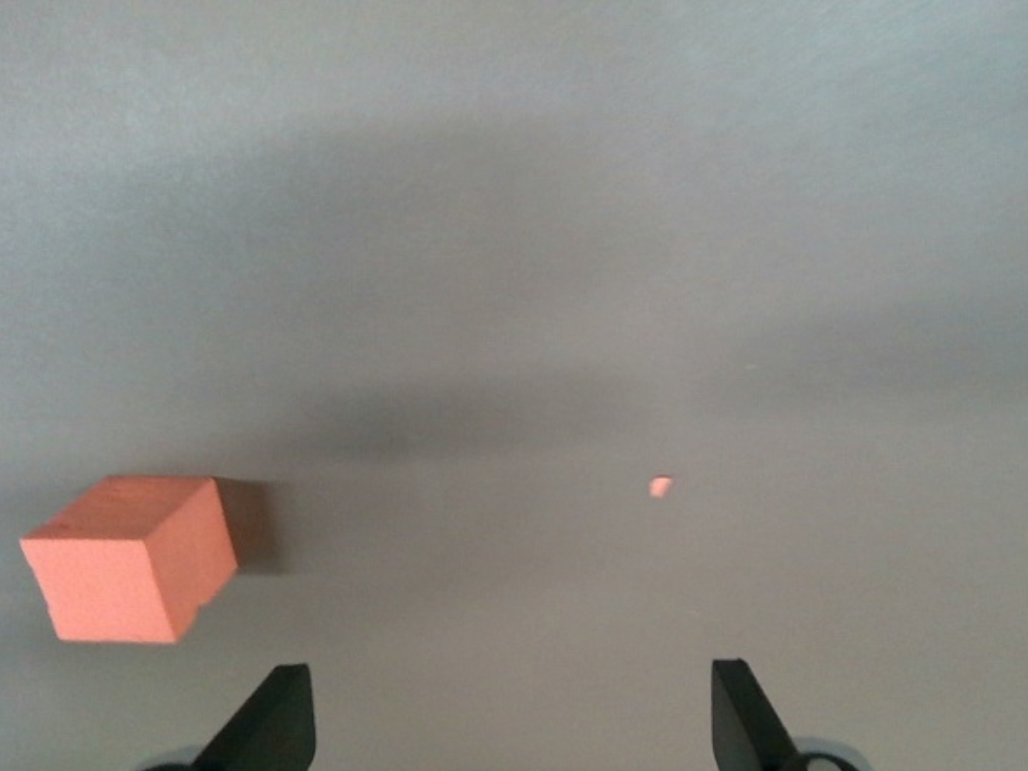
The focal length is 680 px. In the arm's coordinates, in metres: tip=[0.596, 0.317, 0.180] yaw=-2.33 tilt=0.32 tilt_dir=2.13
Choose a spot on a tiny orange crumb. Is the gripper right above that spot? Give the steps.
Tiny orange crumb: pixel (662, 486)
Where the gripper would land: (562, 390)
Error right in the picture: about 0.052 m
Error up in the picture: about -0.052 m
Picture right, in the arm's axes = (cos(yaw), sin(yaw)) = (cos(-2.33), sin(-2.33)) = (-0.688, -0.725)
Picture up, in the arm's axes = (-sin(yaw), cos(yaw)) = (0.725, -0.688)
Move = error right * picture right + error up * picture up = 0.052 * (-0.688, -0.725) + (-0.052) * (0.725, -0.688) = (-0.073, -0.002) m
Target = tip + move = (0.596, 0.317) + (-0.073, -0.002) = (0.523, 0.315) m
Length of the move = sqrt((-0.073)^2 + (-0.002)^2) = 0.073 m
Lined up (within 0.02 m)? 0.073 >= 0.02, so no
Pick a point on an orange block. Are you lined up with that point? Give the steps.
Orange block: pixel (130, 558)
Where the gripper would land: (562, 390)
Error right in the picture: about -0.197 m
Error up in the picture: about -0.061 m
Picture right, in the arm's axes = (cos(yaw), sin(yaw)) = (cos(-2.33), sin(-2.33)) = (-0.688, -0.725)
Picture up, in the arm's axes = (-sin(yaw), cos(yaw)) = (0.725, -0.688)
Move = error right * picture right + error up * picture up = -0.197 * (-0.688, -0.725) + (-0.061) * (0.725, -0.688) = (0.091, 0.185) m
Target = tip + move = (0.596, 0.317) + (0.091, 0.185) = (0.687, 0.502) m
Length of the move = sqrt(0.091^2 + 0.185^2) = 0.206 m
Lined up (within 0.02 m)? 0.206 >= 0.02, so no
